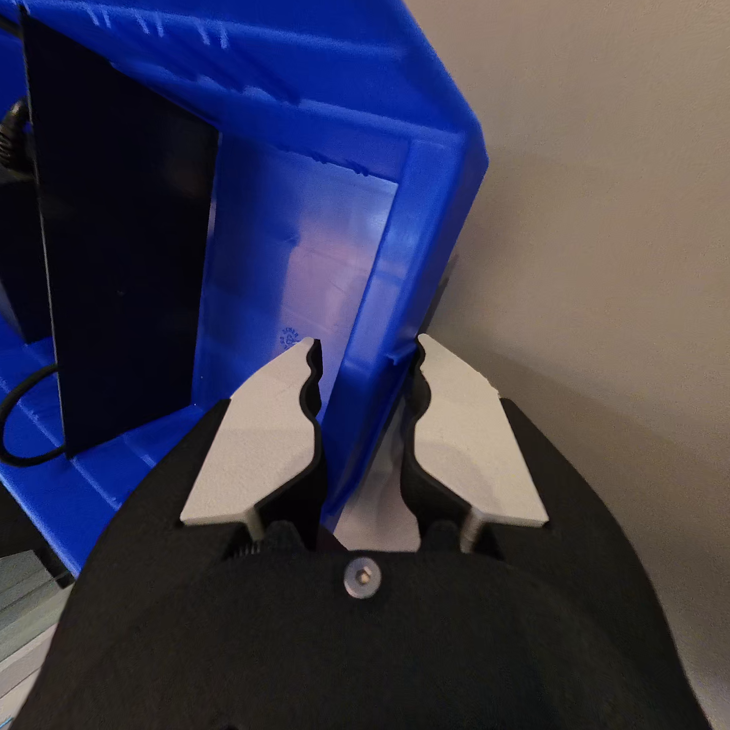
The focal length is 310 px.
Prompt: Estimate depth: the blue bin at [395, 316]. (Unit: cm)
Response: 9.4

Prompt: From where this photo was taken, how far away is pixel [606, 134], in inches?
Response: 3.9

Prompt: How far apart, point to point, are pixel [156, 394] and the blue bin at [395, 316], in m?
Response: 0.190

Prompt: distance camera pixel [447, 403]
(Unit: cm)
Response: 8.9

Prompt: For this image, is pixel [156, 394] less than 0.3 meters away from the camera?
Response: yes

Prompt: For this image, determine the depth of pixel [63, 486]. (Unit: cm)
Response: 16.4

